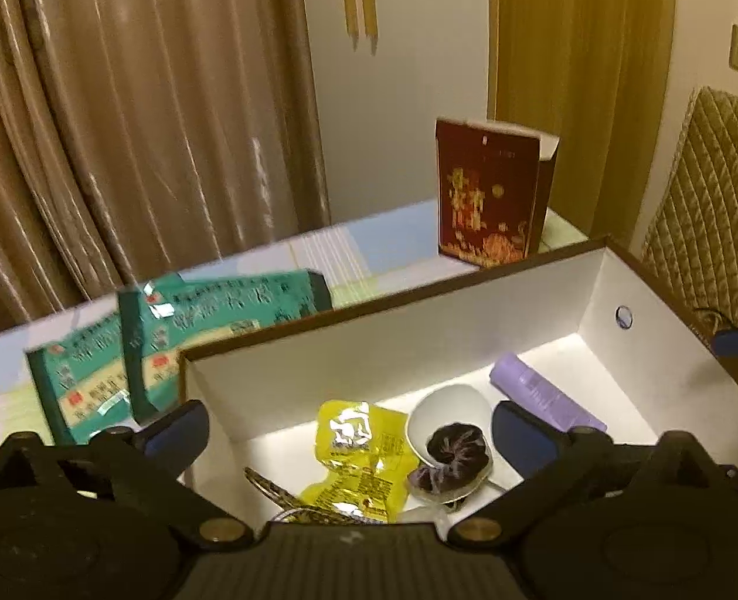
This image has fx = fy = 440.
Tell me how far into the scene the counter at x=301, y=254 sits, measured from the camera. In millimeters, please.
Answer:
516
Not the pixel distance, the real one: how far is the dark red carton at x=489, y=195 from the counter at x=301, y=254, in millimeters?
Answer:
231
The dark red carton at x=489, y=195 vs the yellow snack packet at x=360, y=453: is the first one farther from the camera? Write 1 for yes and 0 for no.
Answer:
1
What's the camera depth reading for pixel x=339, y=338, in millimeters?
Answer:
288
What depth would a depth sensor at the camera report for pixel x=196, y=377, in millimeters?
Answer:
265
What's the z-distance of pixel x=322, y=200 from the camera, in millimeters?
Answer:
1441
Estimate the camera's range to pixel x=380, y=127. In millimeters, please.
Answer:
881
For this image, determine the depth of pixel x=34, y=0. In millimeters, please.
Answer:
658
